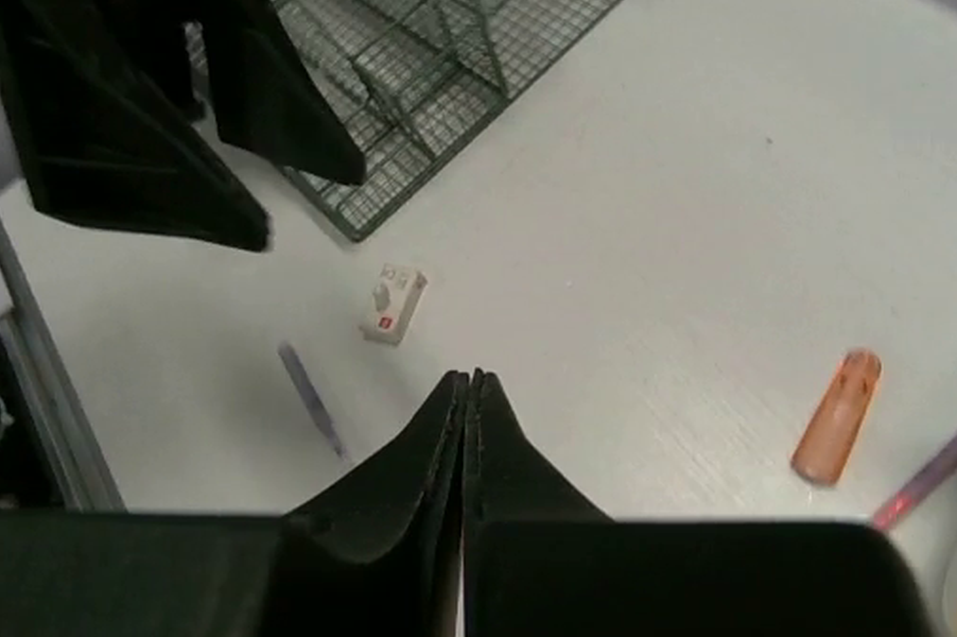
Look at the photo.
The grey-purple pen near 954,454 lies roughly 15 inches from the fingertips.
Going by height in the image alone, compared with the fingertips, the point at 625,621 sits lower.
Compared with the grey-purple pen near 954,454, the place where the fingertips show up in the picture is higher.
